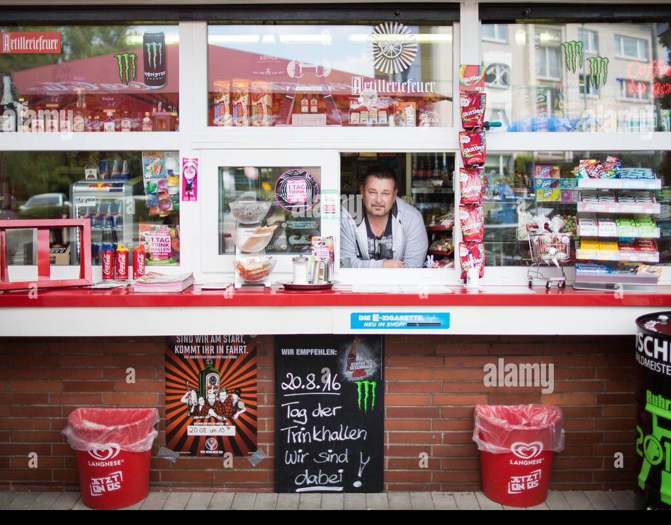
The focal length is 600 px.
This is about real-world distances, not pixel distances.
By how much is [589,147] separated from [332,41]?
1.81 m

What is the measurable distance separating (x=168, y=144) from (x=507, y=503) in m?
2.99

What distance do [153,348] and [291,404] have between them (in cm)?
91

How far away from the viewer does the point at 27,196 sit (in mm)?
3962

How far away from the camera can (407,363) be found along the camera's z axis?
12.0ft

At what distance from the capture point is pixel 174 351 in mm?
3662

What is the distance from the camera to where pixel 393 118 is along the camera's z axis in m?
3.91

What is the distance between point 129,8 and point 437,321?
2.77m

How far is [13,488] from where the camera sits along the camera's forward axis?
3.70 metres

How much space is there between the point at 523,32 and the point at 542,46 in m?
0.16

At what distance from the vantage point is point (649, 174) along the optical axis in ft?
11.8

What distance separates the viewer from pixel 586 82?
13.0ft

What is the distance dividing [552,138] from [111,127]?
2.90 metres

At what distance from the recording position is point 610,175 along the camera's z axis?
359 centimetres

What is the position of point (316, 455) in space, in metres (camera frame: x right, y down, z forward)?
(-0.12, 1.18, 3.69)

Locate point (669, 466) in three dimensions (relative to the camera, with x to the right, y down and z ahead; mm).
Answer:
(1620, 987, 2961)

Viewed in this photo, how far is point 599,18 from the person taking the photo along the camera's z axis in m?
3.84

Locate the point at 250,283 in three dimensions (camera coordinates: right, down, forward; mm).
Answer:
(-518, 129, 3616)
